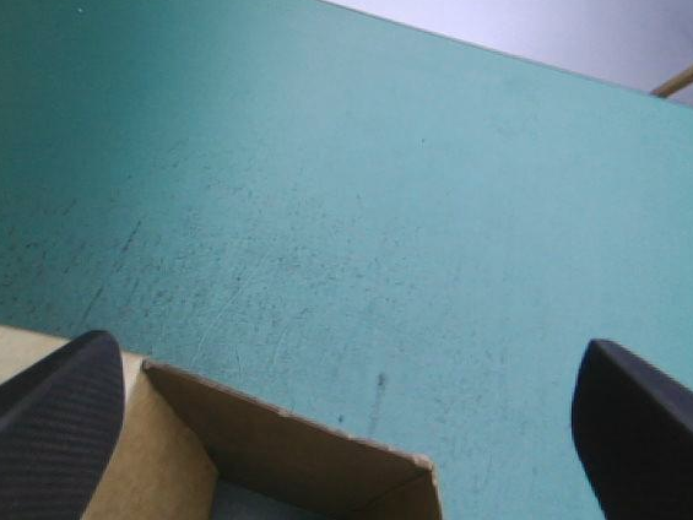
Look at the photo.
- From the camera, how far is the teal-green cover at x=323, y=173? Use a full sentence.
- The teal-green cover at x=323, y=173 lies at roughly 18.8 in from the camera.
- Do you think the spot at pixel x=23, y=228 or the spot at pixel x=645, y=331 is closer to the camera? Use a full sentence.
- In the depth comparison of the spot at pixel x=23, y=228 and the spot at pixel x=645, y=331, the closer one is the spot at pixel x=23, y=228.
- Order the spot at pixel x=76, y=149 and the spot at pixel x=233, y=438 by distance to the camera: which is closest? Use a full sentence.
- Of the spot at pixel x=76, y=149 and the spot at pixel x=233, y=438, the shallower in depth is the spot at pixel x=233, y=438.
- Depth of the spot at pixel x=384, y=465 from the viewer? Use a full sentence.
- The depth of the spot at pixel x=384, y=465 is 9.9 in.
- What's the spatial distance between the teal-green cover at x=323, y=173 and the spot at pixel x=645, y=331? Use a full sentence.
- The spot at pixel x=645, y=331 lies at a distance from the teal-green cover at x=323, y=173 of about 10.9 in.
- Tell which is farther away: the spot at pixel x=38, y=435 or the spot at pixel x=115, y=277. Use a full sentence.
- In terms of distance to the camera, between the spot at pixel x=38, y=435 and the spot at pixel x=115, y=277 the larger belongs to the spot at pixel x=115, y=277.
